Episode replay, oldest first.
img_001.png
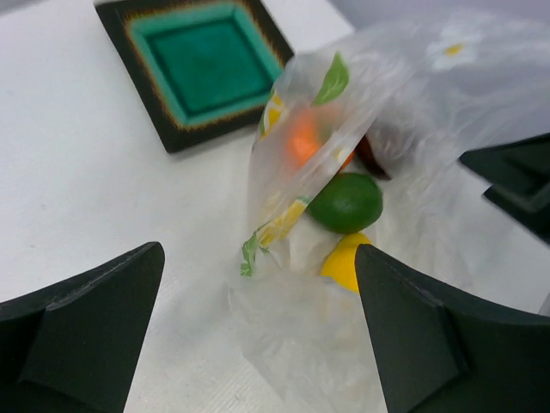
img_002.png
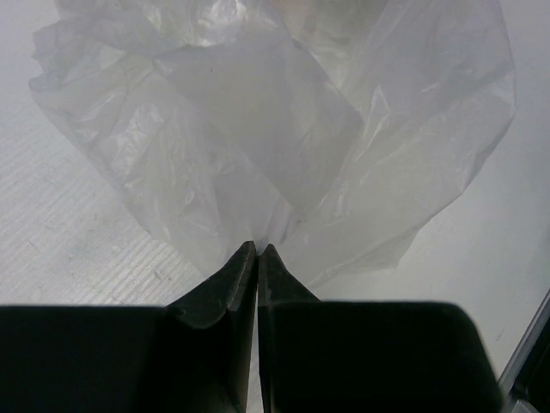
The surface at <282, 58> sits 24.9 cm from the camera.
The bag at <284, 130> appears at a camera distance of 24.0 cm.
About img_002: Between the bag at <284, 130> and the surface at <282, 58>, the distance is 5.6 cm.
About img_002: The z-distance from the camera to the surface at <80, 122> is 21.0 cm.
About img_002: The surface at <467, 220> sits 25.7 cm from the camera.
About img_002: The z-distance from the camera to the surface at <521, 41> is 31.6 cm.
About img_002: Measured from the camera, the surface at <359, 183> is 24.1 cm away.
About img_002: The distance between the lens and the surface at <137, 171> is 21.1 cm.
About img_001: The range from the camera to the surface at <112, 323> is 10.3 cm.
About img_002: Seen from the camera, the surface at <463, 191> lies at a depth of 26.0 cm.
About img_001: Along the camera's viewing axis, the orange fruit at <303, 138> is 35.7 cm out.
